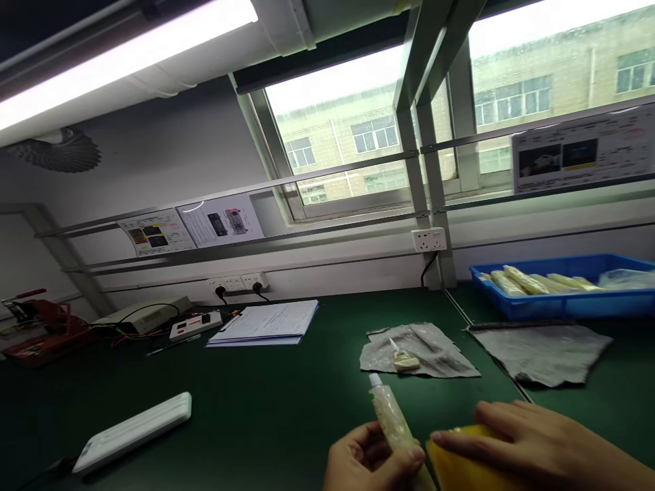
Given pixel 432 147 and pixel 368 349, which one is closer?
pixel 368 349

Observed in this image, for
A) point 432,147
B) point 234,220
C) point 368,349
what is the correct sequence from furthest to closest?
point 234,220 → point 432,147 → point 368,349

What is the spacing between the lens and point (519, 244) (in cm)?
69.4

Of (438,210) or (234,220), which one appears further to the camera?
(234,220)

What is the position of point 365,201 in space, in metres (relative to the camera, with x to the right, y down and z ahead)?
(0.144, -0.218, 0.802)

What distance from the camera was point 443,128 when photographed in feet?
2.34

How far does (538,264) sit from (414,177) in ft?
1.65

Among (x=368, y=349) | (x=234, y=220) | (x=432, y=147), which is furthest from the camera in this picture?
(x=234, y=220)

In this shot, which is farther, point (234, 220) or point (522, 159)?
point (234, 220)

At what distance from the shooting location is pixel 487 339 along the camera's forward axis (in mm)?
437

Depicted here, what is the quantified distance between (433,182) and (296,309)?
0.70m

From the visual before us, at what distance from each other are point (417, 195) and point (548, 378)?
56.9 centimetres

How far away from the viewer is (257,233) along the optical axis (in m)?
0.76

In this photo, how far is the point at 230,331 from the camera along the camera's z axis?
27.87 inches

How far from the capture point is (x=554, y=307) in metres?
0.43

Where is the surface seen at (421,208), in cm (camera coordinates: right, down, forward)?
(28.0, -14.3, 62.1)

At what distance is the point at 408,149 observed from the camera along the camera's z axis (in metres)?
0.57

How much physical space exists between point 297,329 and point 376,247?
1.424 ft

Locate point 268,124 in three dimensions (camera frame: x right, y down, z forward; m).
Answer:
(-0.205, -0.559, 0.767)

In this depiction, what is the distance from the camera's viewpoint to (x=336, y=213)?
0.83m

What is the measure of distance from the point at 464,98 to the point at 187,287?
1372 mm

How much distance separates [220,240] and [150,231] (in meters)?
0.31

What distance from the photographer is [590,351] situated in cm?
34.9
